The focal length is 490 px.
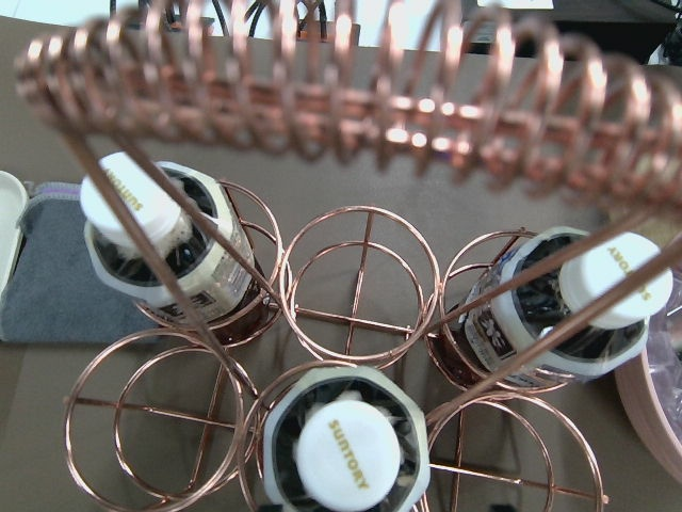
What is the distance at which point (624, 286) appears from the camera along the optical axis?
0.266 ft

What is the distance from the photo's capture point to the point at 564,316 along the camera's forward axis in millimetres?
185

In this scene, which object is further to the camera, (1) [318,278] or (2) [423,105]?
(1) [318,278]

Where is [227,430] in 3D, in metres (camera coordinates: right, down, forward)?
(-0.081, 0.124, 0.347)

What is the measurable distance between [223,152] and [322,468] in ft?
1.08

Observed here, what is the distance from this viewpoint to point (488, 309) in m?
0.21

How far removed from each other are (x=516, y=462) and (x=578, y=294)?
0.727 feet

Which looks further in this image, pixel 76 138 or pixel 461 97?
pixel 461 97

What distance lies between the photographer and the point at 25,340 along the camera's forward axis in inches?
13.91

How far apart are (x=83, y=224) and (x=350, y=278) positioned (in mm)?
212

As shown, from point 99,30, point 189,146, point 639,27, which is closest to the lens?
point 99,30

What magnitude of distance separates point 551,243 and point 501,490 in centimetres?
21.3

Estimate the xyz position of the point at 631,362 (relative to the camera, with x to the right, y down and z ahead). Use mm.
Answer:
(169, 63, 288)

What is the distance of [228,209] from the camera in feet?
0.70

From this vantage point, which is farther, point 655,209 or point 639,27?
point 639,27

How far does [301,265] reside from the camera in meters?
0.39

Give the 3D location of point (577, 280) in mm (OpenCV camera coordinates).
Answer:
(79, 9, 165)

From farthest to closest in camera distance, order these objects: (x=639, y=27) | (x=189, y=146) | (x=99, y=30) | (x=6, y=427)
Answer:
(x=639, y=27) > (x=189, y=146) > (x=6, y=427) > (x=99, y=30)

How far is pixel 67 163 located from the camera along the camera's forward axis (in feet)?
1.35

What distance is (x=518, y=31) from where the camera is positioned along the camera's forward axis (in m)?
0.07

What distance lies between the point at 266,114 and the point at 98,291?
35.3 centimetres

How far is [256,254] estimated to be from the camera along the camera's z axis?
38.9cm

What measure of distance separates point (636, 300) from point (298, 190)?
289mm
